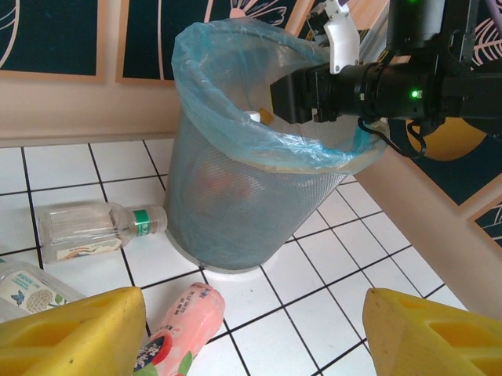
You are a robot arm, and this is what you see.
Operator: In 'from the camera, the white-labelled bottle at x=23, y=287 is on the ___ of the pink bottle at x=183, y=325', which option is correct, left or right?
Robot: Left
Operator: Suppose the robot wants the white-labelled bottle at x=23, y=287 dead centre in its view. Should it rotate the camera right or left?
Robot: Left
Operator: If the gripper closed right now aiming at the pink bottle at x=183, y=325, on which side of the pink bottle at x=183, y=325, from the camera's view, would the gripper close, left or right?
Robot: Right
